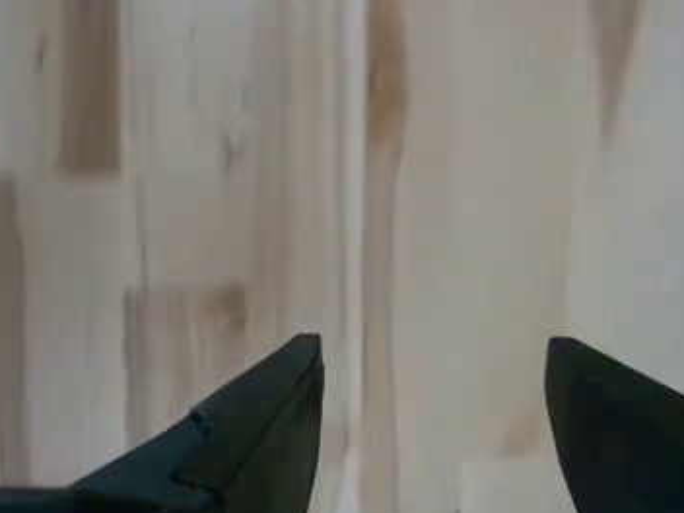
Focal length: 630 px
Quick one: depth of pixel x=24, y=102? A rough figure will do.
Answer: Approx. 0.22 meters.
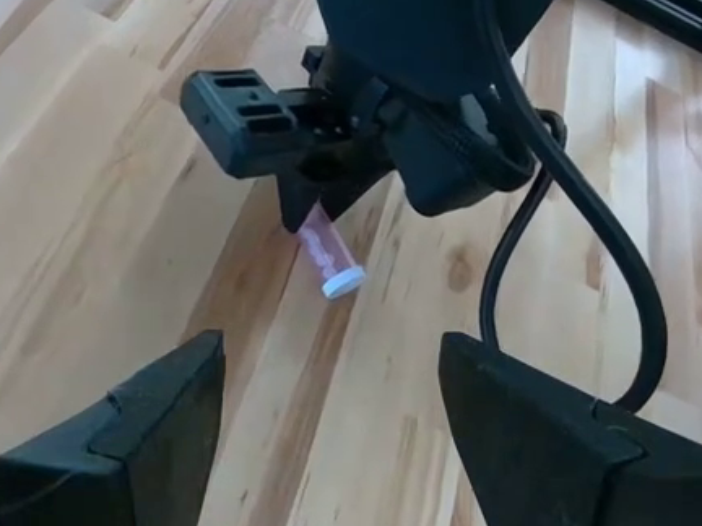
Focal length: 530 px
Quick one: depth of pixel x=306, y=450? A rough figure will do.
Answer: Approx. 0.28 meters.
